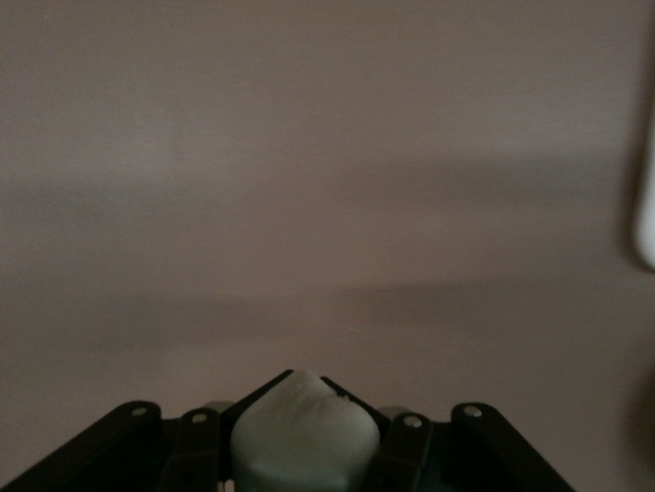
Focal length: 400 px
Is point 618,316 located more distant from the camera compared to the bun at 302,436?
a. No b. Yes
b
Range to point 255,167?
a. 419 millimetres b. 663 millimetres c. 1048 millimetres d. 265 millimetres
d
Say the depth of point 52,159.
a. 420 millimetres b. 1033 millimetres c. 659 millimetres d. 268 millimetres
d
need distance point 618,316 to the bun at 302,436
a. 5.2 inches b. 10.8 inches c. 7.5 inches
b
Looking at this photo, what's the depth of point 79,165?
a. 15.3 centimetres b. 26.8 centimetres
b
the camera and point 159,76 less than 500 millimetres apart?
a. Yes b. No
a
